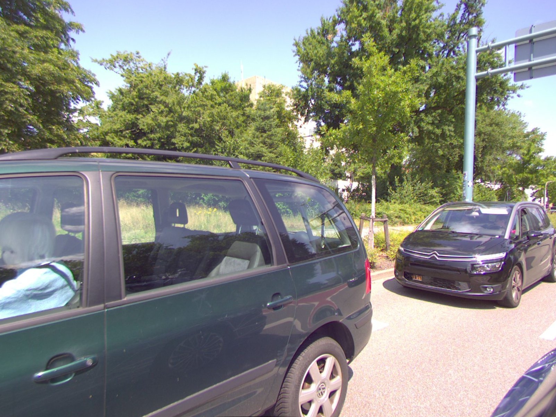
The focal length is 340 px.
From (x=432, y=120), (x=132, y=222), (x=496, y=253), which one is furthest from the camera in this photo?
(x=432, y=120)

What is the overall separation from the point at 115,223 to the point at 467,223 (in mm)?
7419

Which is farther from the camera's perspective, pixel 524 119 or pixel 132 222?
pixel 524 119

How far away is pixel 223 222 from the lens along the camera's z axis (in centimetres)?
209

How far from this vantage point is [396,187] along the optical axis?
26151 millimetres

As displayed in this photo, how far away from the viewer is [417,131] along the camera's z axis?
87.7 feet

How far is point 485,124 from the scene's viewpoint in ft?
109

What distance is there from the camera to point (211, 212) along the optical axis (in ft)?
5.99

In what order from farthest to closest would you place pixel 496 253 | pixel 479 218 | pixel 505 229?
pixel 479 218, pixel 505 229, pixel 496 253

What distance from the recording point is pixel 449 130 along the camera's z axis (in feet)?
77.0

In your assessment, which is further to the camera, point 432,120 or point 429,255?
point 432,120

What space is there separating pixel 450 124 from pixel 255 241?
24.8 m

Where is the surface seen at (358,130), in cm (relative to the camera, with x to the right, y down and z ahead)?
(196, -185, 864)

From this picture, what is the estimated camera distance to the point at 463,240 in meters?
5.60

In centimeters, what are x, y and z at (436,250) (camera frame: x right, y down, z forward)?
(251, 64, 567)

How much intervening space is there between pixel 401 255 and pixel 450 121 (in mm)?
21127

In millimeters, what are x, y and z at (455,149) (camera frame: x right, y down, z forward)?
(17117, -5474, 34583)

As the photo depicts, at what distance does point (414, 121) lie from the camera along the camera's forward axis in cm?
2414

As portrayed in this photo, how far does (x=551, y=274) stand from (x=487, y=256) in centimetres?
313

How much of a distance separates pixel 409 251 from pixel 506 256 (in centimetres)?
134

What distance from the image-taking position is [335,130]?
8.66m

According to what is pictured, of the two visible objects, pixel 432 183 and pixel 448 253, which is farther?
pixel 432 183

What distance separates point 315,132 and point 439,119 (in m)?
18.8
